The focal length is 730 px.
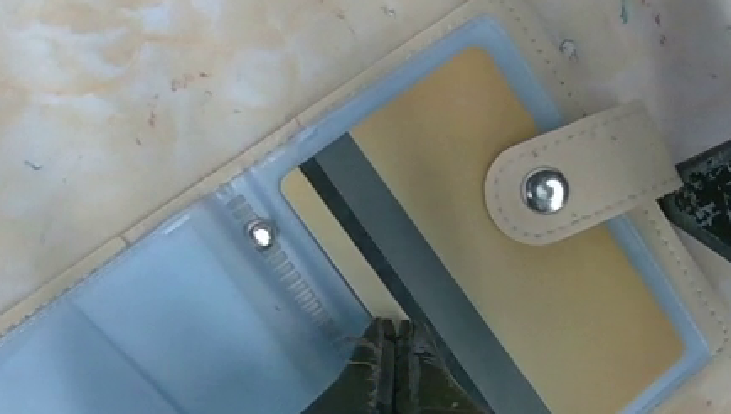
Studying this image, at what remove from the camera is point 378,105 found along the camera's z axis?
6.26 inches

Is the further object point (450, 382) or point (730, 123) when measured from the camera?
point (730, 123)

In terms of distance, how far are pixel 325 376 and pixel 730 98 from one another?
0.399ft

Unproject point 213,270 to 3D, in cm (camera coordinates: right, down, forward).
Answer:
(-3.1, 1.3, 15.0)

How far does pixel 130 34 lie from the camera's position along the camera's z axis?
0.508 feet

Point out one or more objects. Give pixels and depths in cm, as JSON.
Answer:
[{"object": "card holder", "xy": [110, 349], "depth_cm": 14.6}, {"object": "tan-gold card", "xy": [516, 265], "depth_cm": 15.9}]

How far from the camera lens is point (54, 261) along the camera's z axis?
0.485 ft

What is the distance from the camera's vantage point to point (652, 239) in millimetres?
165

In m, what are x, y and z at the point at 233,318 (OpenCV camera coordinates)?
(-0.027, 0.023, 0.150)

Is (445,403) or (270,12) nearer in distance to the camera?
(445,403)

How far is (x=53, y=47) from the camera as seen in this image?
152mm

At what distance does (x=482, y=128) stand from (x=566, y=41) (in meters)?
0.033

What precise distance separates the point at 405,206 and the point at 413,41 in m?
0.039

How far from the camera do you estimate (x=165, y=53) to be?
15.6 cm

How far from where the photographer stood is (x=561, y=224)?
15.6 cm

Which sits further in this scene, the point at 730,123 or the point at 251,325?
the point at 730,123

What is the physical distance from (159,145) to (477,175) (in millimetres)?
68

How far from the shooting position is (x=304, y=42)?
0.161 metres
